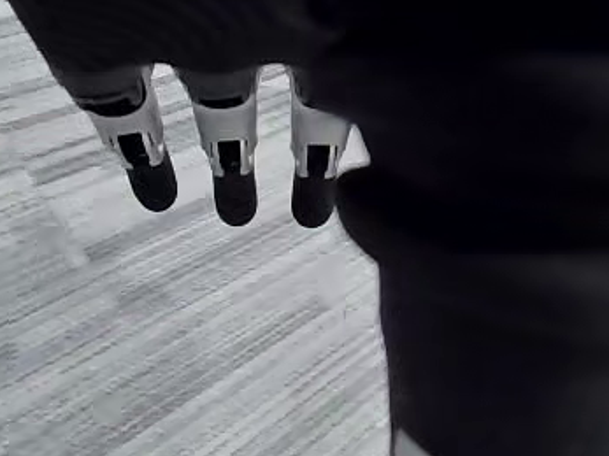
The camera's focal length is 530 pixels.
Measured in 3D, the distance from point (132, 362) to point (9, 235) is 168 mm.
Seen from the camera, point (327, 360) lies at a depth of 549 mm.
The distance from the camera to point (9, 235) is 481 mm.
Relative to the camera, point (578, 374) sits at a depth of 63 mm.
From the viewpoint of this photo, point (480, 258) is 62 mm away.
Measured in 3D, the distance from point (502, 430) to point (480, 258) is 24 mm.
Point (325, 337) sits deeper in the scene than point (502, 430), by 493 mm.
